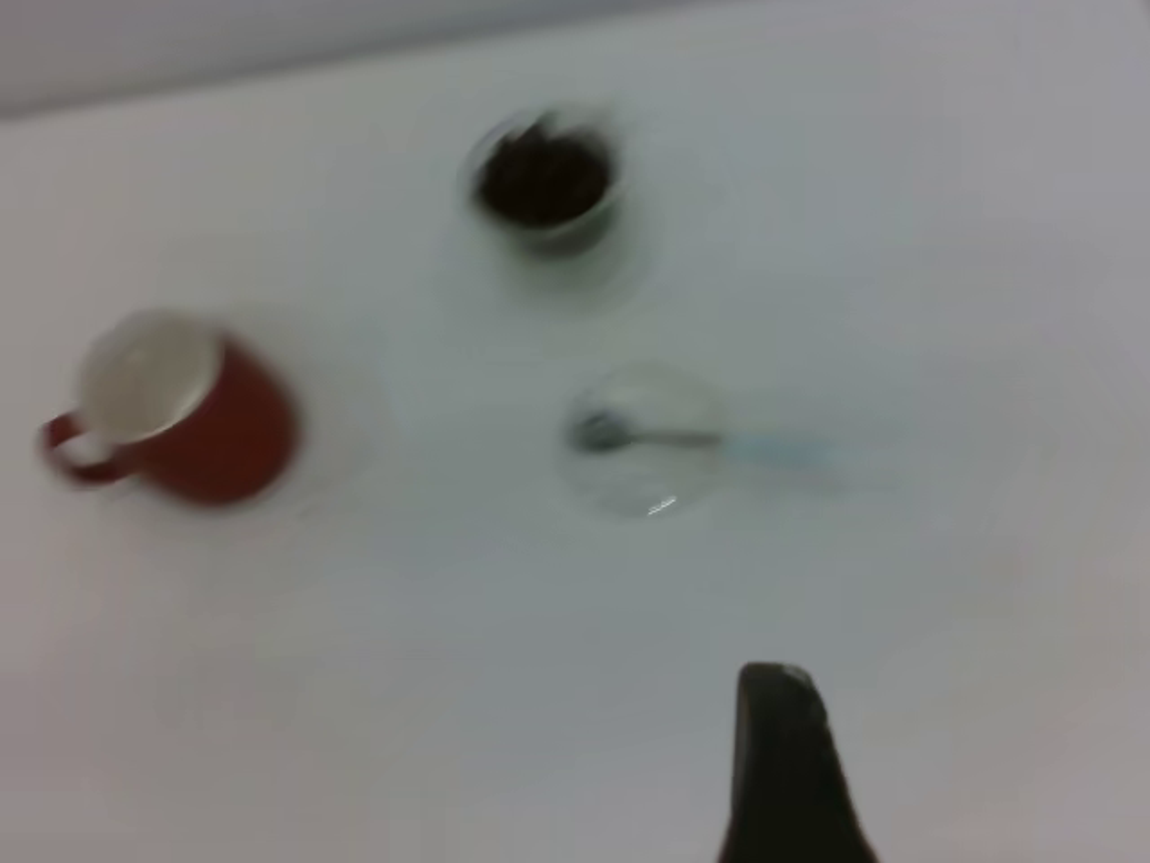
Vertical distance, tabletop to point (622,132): 0.0 cm
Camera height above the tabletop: 51.1 cm
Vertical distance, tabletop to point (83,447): 4.3 cm
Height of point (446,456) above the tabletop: 0.0 cm
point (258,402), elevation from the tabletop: 5.3 cm
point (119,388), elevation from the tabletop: 8.0 cm
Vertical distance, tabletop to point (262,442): 3.9 cm
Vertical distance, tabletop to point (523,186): 7.0 cm
